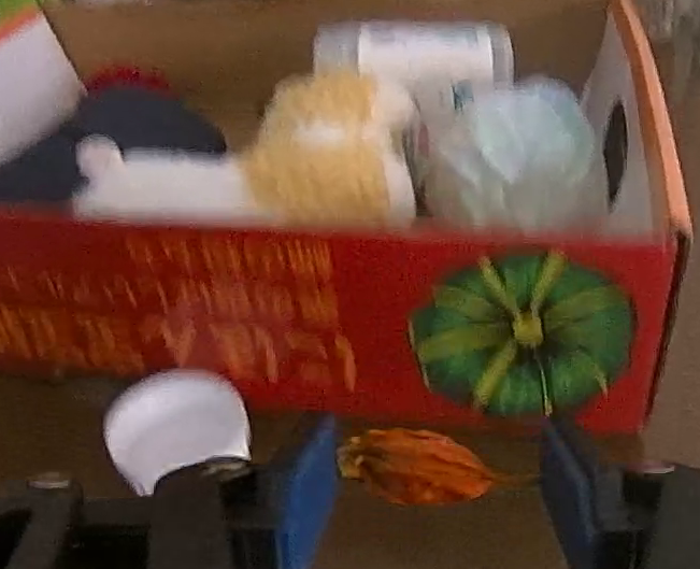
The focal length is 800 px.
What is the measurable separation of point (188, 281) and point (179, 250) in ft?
0.035

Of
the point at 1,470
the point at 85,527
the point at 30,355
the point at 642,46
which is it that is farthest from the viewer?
the point at 642,46

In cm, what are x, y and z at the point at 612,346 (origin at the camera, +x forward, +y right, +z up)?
(19.9, 6.8, -1.7)

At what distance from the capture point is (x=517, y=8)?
0.367 m

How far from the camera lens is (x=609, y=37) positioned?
347 millimetres

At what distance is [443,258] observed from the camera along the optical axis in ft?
0.637

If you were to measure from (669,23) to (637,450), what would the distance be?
0.377 metres

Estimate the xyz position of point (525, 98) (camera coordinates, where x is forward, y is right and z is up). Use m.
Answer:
(0.276, 0.062, 0.066)

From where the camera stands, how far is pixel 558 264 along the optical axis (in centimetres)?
18.8

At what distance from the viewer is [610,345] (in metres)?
0.200

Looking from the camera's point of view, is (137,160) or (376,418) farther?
(137,160)

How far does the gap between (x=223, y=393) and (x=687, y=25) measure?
42.6 centimetres

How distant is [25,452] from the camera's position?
237 mm

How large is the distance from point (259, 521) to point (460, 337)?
12.4 cm

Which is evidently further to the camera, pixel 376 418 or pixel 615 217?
pixel 615 217

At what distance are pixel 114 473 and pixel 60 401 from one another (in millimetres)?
41

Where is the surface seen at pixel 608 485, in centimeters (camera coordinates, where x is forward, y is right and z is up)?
(9.7, 3.3, -2.6)

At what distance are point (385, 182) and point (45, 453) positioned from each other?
0.138 meters

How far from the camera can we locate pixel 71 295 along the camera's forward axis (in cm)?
23.2

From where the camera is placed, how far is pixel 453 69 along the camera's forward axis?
1.034 ft

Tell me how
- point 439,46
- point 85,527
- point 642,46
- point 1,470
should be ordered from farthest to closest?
point 439,46 > point 642,46 > point 1,470 > point 85,527

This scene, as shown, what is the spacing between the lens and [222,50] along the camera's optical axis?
41.7 centimetres

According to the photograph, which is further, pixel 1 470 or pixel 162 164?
pixel 162 164
